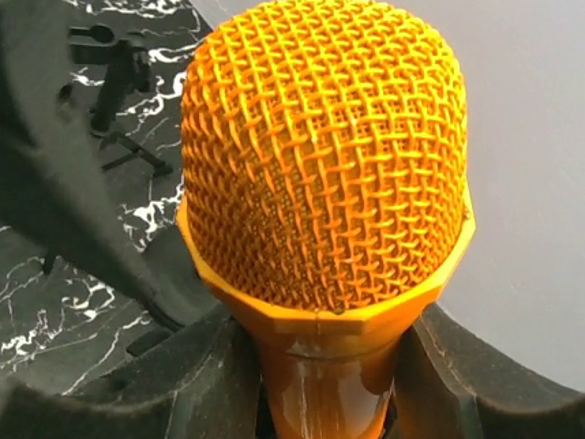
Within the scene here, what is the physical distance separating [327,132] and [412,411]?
62mm

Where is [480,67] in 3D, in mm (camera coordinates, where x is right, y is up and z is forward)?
(188, 152, 520)

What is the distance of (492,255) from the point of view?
0.608 meters

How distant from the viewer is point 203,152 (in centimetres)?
7.8

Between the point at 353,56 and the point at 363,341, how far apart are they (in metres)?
0.046

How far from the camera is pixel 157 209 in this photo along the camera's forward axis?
55.0cm

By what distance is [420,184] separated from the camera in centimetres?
7.6

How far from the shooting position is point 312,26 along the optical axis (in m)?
0.081

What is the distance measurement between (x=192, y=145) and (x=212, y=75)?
11mm

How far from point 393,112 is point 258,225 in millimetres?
25

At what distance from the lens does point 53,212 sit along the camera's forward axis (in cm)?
14.3

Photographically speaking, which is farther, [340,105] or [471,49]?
[471,49]

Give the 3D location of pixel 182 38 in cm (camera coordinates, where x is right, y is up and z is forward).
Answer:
(-13.5, 22.3, 66.9)

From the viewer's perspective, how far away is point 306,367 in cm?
10.0

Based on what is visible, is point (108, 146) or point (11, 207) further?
point (108, 146)

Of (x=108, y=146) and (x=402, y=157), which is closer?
(x=402, y=157)

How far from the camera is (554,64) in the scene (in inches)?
18.81

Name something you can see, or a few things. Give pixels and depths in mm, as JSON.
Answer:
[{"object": "orange microphone", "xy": [323, 157], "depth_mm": 72}]
